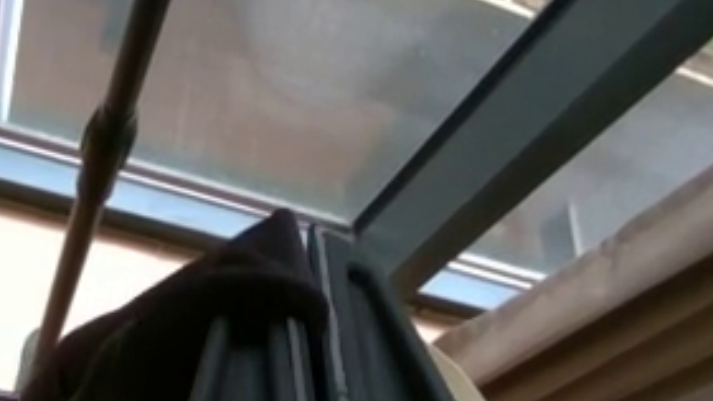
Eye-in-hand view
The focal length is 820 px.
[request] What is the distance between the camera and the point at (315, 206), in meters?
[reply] That's 1.561 m.
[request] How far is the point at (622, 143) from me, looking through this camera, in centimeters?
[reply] 129.8 cm.
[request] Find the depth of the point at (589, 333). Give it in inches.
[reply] Roughly 47.3 in.
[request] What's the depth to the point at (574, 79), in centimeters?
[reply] Approximately 102.9 cm.
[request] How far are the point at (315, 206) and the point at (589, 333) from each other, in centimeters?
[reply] Estimated: 56.8 cm.
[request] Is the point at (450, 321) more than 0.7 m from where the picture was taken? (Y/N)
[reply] Y
